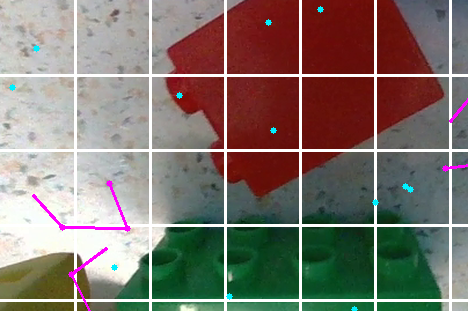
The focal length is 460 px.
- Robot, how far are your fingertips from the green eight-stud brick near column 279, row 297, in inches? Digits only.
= 0.3
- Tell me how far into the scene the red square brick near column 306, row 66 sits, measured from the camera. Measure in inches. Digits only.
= 3.0
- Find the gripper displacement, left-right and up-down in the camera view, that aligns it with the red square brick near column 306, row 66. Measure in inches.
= right 0.1 / up 1.7
